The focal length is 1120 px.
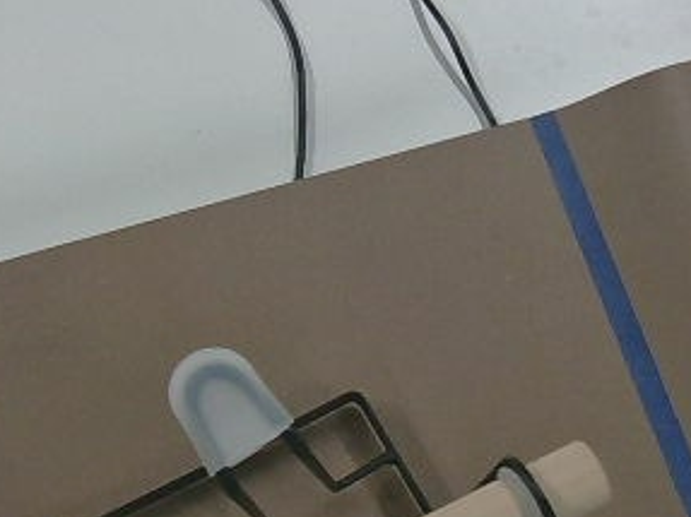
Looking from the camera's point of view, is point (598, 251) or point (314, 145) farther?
point (314, 145)

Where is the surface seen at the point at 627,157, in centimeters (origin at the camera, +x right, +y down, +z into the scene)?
(11.0, -3.9, 43.4)

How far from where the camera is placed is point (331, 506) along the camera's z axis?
1.275ft

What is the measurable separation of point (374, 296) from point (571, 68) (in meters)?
0.21

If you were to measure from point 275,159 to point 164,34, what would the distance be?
0.287ft

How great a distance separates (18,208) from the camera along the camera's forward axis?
0.54 m

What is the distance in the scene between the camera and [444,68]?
0.57m

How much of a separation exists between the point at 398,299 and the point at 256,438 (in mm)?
186

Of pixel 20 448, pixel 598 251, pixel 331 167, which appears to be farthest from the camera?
pixel 331 167

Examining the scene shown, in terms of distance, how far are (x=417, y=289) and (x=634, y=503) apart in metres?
0.11

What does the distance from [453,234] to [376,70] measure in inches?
6.52

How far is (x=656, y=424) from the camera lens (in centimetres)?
40.2

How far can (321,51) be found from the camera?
22.35 inches

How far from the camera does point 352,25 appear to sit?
1.882ft

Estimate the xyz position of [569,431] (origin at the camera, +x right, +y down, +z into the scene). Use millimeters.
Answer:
(81, 63, 401)

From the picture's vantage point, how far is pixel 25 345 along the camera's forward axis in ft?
1.34

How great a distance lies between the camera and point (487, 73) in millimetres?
567

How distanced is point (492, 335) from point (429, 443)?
47 mm

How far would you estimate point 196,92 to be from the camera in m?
0.56

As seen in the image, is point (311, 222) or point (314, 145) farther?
point (314, 145)

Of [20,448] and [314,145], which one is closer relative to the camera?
[20,448]

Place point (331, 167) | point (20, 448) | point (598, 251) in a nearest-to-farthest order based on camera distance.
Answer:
point (20, 448) < point (598, 251) < point (331, 167)

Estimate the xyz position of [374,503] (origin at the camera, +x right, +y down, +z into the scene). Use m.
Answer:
(0.010, 0.087, 0.390)
